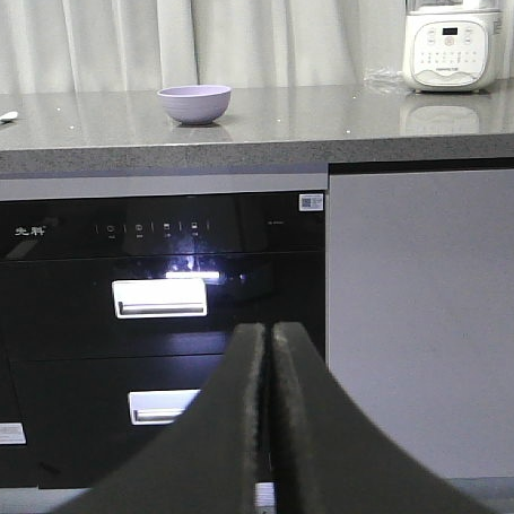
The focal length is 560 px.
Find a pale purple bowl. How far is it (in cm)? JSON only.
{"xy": [194, 104], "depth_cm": 97.0}
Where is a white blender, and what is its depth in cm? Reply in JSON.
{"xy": [453, 40], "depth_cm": 117.6}
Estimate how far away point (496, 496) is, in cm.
118.5
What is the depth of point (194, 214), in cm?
94.4
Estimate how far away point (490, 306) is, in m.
1.000
